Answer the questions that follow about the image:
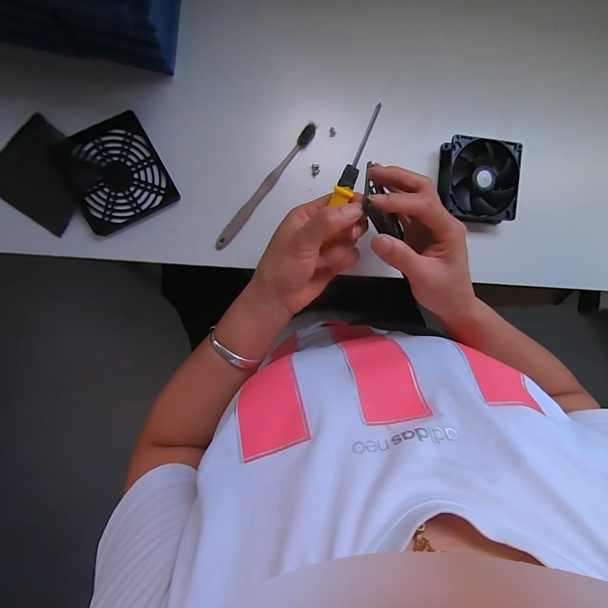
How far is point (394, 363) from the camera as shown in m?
0.258

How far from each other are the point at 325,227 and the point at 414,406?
157 millimetres

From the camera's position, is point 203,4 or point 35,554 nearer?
point 203,4

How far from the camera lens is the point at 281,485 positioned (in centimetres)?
19.1

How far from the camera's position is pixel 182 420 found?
0.295 meters

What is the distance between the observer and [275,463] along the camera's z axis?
20.5cm

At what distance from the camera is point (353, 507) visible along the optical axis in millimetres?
172

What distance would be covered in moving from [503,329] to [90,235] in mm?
450

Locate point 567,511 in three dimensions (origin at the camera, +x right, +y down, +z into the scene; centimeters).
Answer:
(14.9, 11.7, 16.4)

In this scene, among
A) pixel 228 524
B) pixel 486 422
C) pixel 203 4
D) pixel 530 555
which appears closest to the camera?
pixel 530 555

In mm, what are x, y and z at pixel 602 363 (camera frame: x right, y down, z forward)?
(1381, 275, 1345)

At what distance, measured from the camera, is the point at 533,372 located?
1.022 feet

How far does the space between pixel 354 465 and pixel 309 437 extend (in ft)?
0.121

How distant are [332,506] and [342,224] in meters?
0.191

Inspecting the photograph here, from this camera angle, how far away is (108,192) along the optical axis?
0.311 meters

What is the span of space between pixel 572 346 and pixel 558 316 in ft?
0.623

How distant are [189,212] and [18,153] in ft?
0.556

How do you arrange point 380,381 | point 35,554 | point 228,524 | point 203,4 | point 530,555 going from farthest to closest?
point 35,554 > point 203,4 > point 380,381 > point 228,524 > point 530,555

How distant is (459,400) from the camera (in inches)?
8.91

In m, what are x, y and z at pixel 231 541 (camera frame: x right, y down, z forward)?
(-0.043, 0.141, 0.173)

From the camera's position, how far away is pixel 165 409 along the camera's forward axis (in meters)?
0.301

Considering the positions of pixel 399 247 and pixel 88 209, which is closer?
pixel 399 247
